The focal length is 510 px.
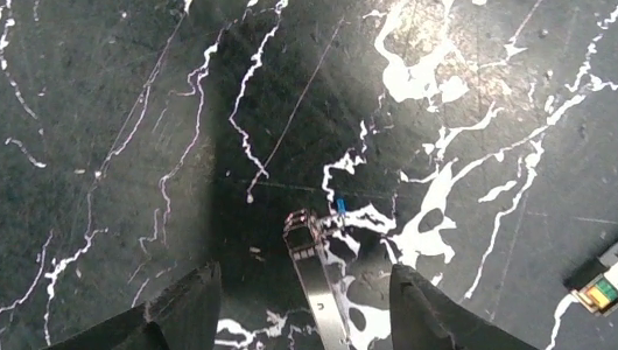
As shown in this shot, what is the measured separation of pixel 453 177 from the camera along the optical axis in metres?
0.157

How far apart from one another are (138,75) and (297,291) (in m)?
0.084

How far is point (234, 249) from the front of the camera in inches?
6.51

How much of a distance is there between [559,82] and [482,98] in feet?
0.075

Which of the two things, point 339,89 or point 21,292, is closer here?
point 339,89

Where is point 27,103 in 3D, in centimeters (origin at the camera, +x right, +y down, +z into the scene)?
(-8.3, -2.1, 15.4)

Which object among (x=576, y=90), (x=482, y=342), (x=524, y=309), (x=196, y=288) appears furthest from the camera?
(x=524, y=309)

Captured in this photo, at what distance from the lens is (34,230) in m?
0.166

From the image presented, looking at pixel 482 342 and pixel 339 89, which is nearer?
pixel 482 342

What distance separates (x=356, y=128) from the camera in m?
0.153

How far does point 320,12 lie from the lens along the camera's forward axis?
5.70 inches

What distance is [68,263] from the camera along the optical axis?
169mm

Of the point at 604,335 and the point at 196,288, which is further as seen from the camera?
the point at 604,335

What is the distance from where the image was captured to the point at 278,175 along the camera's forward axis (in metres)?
0.158

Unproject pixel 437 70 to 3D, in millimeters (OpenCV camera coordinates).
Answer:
(37, -30, 148)

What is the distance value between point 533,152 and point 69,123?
0.141 meters

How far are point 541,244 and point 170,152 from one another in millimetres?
122

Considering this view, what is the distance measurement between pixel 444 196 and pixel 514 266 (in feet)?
0.117

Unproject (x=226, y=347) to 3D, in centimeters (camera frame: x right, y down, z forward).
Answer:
(-2.9, 6.1, 17.6)

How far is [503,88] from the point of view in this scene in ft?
0.488

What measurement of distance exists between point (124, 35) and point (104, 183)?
0.149ft

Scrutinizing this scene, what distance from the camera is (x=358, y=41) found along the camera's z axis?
14.6cm

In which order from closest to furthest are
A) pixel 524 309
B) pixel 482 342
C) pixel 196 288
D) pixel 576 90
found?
pixel 482 342
pixel 196 288
pixel 576 90
pixel 524 309
